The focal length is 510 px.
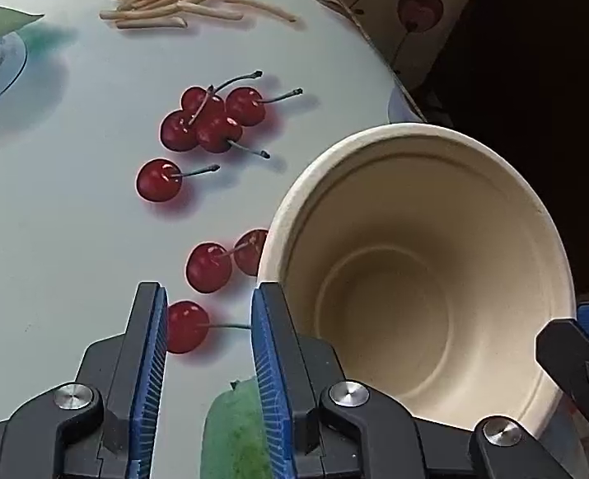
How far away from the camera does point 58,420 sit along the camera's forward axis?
0.232 feet

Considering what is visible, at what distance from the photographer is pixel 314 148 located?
0.726 ft

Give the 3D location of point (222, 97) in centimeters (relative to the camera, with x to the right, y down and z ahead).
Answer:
(-3.1, -6.1, 21.2)

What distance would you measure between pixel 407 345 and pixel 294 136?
0.102 m

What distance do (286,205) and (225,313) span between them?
5.6 cm

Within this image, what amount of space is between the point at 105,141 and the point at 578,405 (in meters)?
0.200

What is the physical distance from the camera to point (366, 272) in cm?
20.8

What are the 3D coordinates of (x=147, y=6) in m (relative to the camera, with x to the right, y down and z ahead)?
(-0.067, -0.109, 0.212)

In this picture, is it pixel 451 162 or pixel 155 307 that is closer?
pixel 155 307

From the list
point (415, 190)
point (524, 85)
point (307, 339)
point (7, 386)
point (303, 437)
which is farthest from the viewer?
point (524, 85)

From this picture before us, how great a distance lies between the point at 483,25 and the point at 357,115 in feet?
2.166

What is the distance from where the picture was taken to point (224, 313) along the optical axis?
0.188 metres

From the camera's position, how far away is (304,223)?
0.163 m

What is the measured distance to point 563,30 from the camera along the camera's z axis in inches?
26.80

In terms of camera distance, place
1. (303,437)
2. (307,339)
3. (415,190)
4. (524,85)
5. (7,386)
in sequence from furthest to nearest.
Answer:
1. (524,85)
2. (415,190)
3. (7,386)
4. (307,339)
5. (303,437)

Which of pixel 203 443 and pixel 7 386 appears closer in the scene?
pixel 7 386

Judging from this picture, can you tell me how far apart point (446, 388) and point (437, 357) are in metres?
0.015

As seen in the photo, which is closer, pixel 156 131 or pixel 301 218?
pixel 301 218

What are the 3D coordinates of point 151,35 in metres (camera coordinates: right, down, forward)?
(-0.063, -0.092, 0.209)

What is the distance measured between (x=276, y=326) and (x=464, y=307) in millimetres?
134

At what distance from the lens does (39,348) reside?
0.511 ft

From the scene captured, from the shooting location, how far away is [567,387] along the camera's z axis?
5.87 inches

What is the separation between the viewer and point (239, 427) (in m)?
0.177
